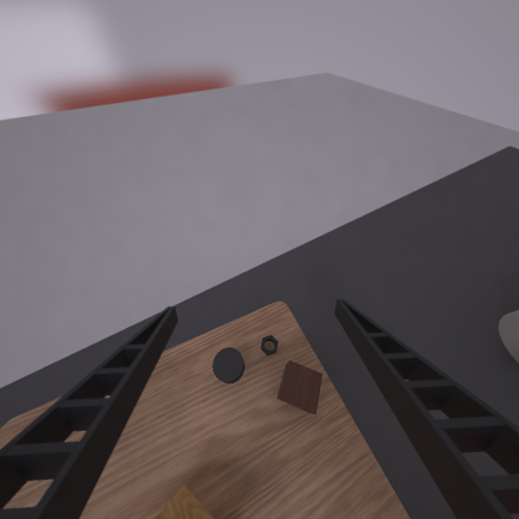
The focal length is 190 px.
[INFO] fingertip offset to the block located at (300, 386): 3.5 centimeters to the right, 9.3 centimeters down, 2.4 centimeters forward
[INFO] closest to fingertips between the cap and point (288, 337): the cap
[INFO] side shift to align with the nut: 1.8 centimeters to the right
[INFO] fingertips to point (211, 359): 4.4 centimeters to the left, 10.4 centimeters down, 6.2 centimeters forward
